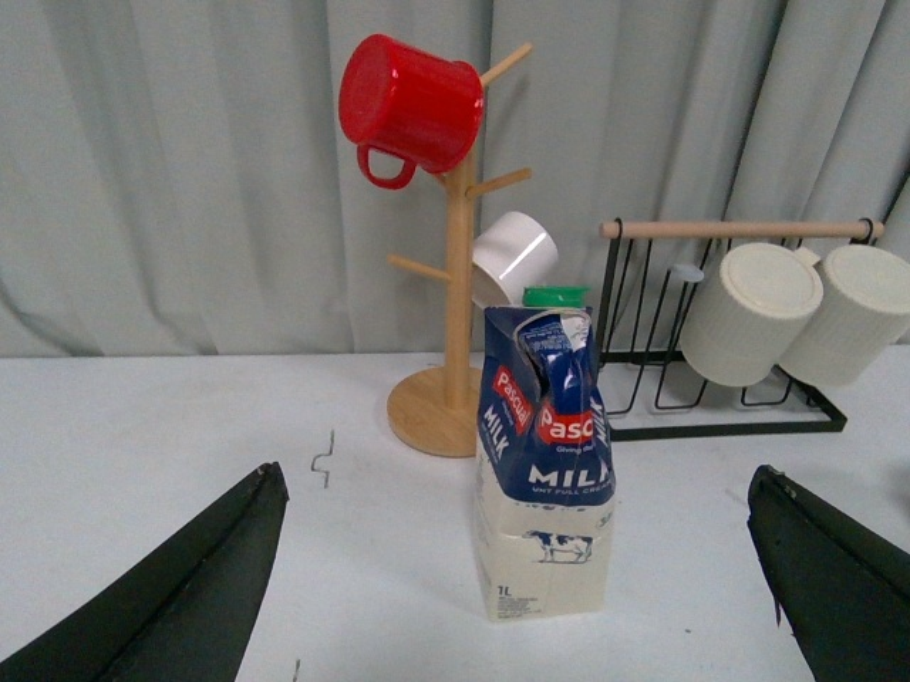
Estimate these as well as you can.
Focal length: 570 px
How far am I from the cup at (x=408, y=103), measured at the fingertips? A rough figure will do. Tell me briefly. Looks like 11 in.
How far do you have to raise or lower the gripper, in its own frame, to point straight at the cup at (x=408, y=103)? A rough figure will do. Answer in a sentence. Move 1 in up.
